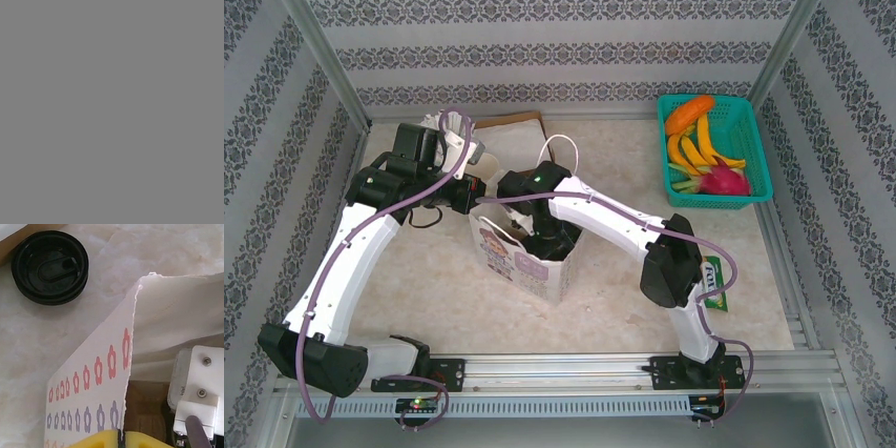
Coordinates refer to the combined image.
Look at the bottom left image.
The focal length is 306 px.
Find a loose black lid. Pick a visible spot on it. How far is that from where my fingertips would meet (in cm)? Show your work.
Where the fingertips would meet: pixel (122, 447), depth ≈ 9.4 cm
Loose black lid: pixel (49, 266), depth ≈ 37.5 cm
Ahead = object depth − fingertip depth = 37.5 − 9.4 = 28.1 cm
Right of the fingertips ≈ -8.7 cm
Down from the fingertips ≈ -12.1 cm
Straight-line distance = √(ahead² + right² + down²) = √(28.1² + (-8.7)² + (-12.1)²) = 31.8 cm
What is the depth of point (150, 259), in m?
0.437
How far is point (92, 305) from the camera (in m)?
0.397
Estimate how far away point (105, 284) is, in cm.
40.9
